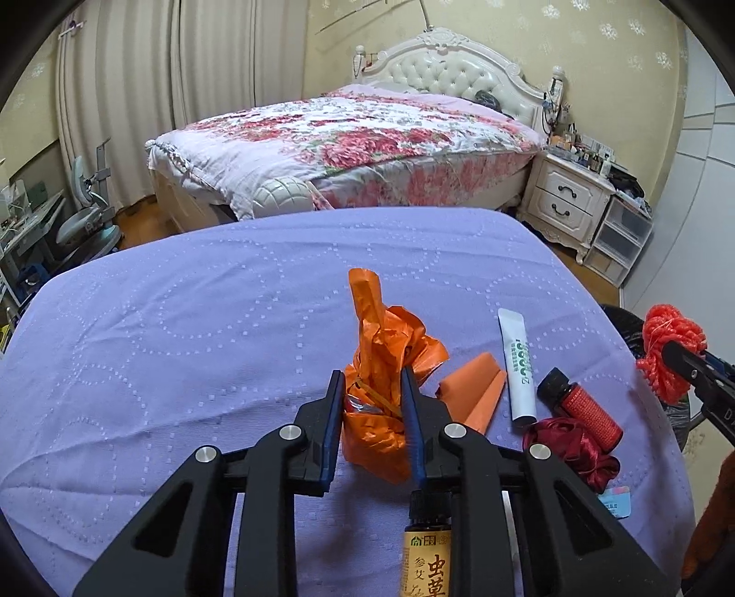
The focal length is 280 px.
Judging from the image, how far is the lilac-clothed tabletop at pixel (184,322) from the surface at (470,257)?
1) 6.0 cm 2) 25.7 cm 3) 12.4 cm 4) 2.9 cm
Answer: 2) 25.7 cm
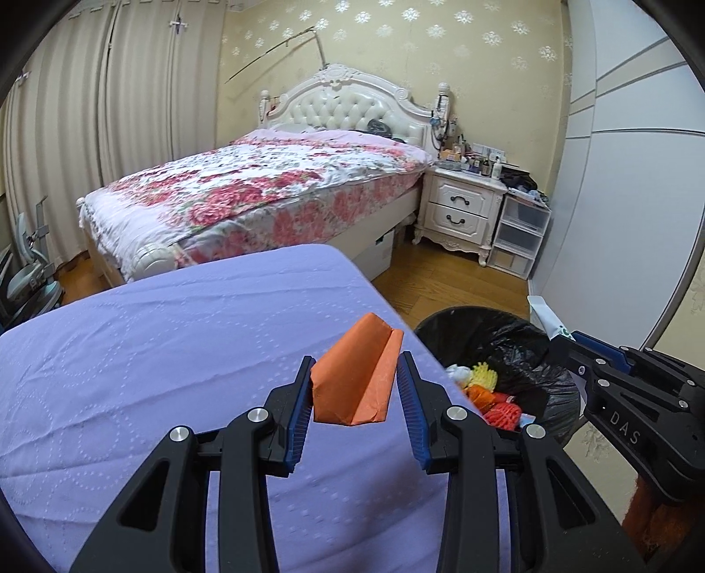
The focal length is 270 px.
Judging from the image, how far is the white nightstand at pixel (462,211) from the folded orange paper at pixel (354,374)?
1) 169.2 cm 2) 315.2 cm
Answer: 1) 169.2 cm
